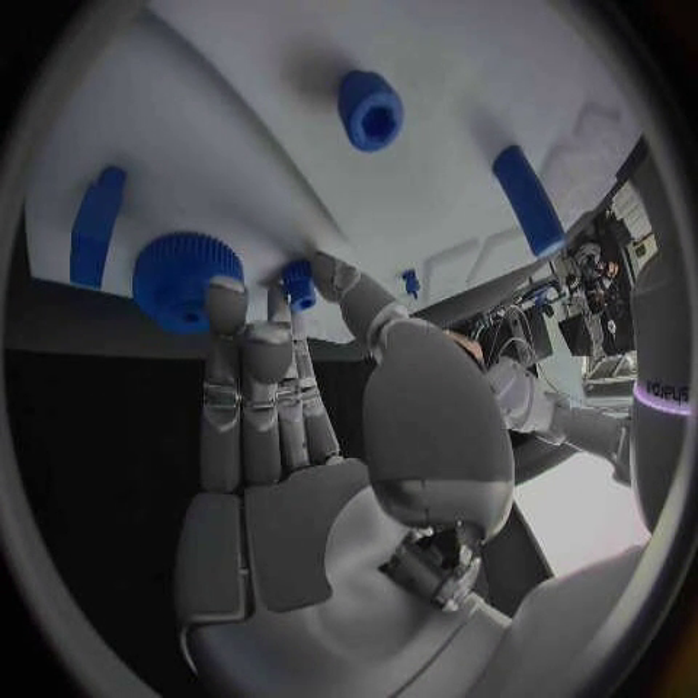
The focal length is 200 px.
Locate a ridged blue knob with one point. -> <186, 281>
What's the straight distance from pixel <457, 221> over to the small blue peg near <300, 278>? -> ~111 mm
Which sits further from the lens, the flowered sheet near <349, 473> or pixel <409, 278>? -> This image doesn't seem to have a flowered sheet in it.
